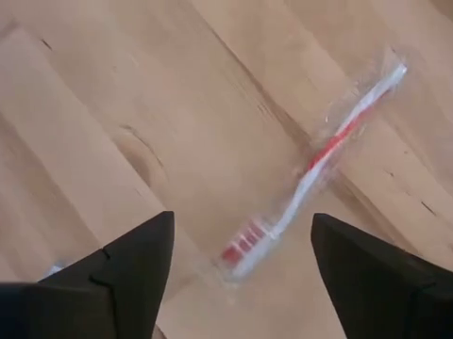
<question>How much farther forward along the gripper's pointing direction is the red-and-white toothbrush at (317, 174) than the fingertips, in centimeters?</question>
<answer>7.7</answer>
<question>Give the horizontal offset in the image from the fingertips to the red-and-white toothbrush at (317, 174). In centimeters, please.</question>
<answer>right by 4.8</answer>
